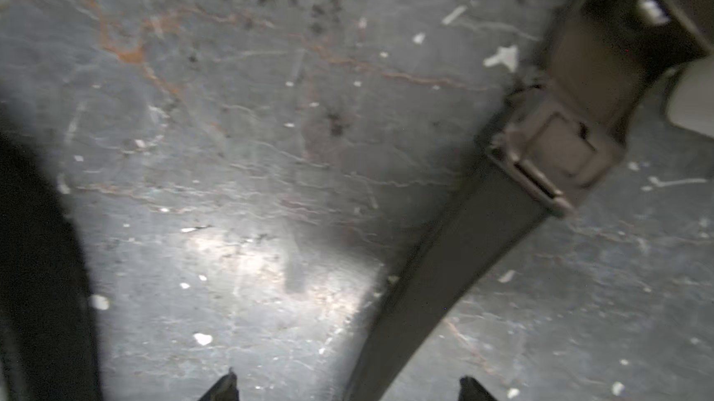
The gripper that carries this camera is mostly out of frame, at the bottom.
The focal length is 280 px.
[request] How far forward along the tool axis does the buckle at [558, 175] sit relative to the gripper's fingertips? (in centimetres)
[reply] 3.2
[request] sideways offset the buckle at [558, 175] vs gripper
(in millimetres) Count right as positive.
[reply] 69
